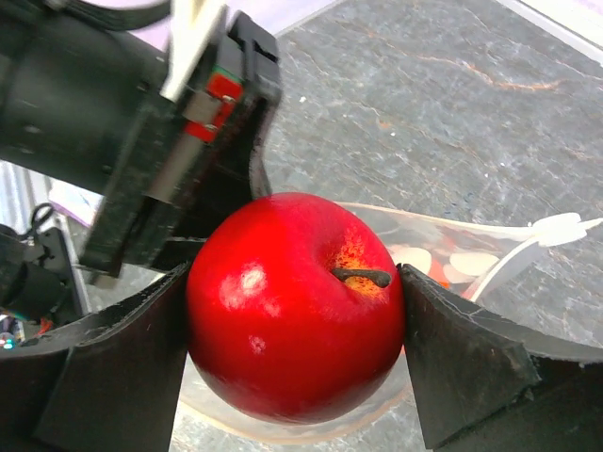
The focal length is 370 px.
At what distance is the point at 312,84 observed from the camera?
0.537 m

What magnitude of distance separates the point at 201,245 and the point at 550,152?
0.430 metres

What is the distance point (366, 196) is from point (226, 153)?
12.93 inches

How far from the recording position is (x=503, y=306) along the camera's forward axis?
357 millimetres

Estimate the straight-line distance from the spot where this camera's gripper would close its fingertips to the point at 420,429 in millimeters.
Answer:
265

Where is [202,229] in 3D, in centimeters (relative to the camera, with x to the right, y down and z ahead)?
(-4.3, 0.1, 16.1)

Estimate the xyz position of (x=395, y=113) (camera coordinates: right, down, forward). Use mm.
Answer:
(124, -151, 485)

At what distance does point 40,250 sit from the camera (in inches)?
19.02

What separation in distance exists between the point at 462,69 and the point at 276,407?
1.715 ft

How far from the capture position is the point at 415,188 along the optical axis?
1.414 feet

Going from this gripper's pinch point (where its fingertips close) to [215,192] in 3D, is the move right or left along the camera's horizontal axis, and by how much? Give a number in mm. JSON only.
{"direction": "left", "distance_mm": 33}

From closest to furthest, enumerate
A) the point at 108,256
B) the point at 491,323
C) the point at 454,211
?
the point at 491,323 < the point at 108,256 < the point at 454,211

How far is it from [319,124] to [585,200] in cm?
32.0

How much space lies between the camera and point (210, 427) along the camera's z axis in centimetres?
35.9

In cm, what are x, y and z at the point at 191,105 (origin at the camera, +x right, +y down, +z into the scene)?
(-2.9, -3.2, 9.7)

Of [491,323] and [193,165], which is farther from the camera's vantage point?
[193,165]

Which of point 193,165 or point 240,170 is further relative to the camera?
point 240,170

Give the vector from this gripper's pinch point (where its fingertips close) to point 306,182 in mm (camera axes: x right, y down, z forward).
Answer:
(9, -74, 315)

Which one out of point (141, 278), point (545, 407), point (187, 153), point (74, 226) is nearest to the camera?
point (545, 407)

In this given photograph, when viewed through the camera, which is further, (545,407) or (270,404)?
(270,404)

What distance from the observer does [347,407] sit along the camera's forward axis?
114 millimetres

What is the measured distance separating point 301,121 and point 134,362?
0.458 meters

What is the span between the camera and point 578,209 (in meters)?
0.385

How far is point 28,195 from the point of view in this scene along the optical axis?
21.49 inches

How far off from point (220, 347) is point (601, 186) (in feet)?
1.485

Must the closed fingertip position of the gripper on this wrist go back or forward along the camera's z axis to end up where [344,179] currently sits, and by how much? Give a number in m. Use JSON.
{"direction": "forward", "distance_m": 0.305}

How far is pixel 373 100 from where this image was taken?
0.502m
